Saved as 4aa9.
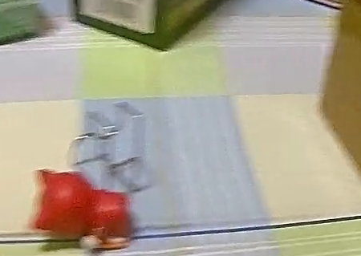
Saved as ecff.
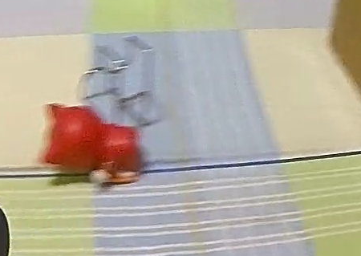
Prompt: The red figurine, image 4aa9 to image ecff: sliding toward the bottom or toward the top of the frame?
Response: toward the top

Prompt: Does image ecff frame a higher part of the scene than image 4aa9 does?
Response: no

